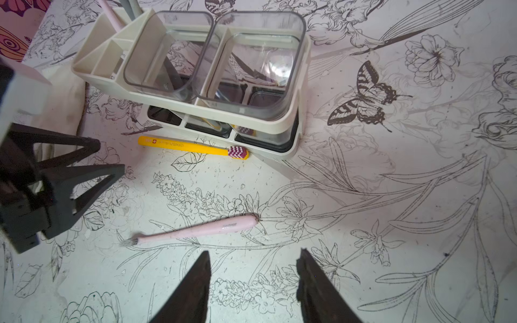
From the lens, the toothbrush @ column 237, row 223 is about 21.1 cm away.
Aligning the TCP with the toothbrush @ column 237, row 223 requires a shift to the left.
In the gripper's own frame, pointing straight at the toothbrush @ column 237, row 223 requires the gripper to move down.
